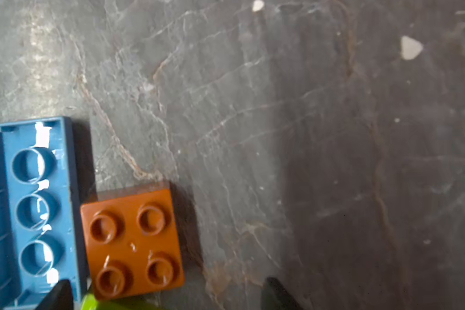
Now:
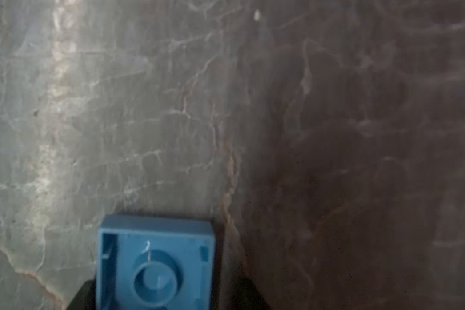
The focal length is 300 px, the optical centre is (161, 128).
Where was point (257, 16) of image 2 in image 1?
out of view
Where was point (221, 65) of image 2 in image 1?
out of view
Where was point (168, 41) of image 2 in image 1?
out of view
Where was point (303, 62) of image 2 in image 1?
out of view
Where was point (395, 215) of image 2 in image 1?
[208, 52]
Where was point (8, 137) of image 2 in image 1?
out of view
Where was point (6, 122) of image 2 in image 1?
out of view
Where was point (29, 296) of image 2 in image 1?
out of view
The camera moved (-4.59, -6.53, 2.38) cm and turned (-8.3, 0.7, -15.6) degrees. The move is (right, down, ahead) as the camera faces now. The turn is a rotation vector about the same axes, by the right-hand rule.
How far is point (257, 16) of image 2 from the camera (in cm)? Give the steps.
Match in image 1: out of view, so can't triangulate
Depth by eye ≈ 8.7 cm
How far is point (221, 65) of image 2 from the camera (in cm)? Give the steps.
Match in image 1: out of view, so can't triangulate
Depth by eye ≈ 8.8 cm
